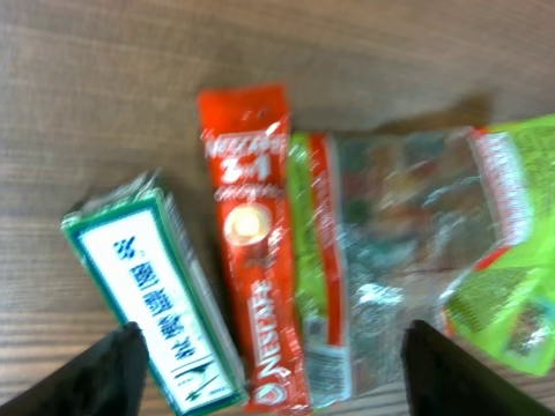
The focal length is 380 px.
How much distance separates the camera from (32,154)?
0.129 m

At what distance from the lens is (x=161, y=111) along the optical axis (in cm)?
13.9

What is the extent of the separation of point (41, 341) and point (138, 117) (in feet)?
0.318

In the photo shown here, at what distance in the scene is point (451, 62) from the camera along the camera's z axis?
17.5 centimetres

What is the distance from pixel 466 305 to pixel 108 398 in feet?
0.609

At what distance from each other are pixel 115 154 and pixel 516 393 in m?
0.135

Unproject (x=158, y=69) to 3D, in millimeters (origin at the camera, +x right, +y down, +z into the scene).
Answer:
(-43, -50, 135)

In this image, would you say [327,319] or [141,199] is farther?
[327,319]

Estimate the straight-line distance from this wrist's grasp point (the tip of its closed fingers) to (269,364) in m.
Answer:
0.084

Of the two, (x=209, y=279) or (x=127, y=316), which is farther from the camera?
(x=209, y=279)

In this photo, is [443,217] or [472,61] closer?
[443,217]

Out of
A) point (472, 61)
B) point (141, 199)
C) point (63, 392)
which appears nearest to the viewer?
point (63, 392)

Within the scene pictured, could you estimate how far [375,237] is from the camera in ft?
0.493

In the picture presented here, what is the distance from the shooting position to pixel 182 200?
0.151 m

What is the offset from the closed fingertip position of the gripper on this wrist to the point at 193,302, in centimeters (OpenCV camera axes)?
(-2.8, -0.1, 3.6)

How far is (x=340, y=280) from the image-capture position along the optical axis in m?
0.158

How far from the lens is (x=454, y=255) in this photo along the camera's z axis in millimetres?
153

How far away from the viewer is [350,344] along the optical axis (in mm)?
168

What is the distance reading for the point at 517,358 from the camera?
0.202 metres

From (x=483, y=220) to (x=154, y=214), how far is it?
127 millimetres

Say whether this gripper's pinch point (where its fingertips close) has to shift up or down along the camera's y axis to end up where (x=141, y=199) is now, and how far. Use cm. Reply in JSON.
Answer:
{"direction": "up", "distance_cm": 3.7}

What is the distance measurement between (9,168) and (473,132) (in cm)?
18.0

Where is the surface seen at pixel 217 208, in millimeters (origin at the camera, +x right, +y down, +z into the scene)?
(-24, 0, 150)

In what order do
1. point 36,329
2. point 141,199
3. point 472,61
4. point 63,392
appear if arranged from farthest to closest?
point 472,61, point 36,329, point 141,199, point 63,392

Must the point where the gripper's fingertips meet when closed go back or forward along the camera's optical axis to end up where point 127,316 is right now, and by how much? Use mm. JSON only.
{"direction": "forward", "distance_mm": 30}

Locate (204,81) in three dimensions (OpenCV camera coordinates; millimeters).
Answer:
(-28, -48, 141)

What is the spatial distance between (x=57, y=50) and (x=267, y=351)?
14.3 cm
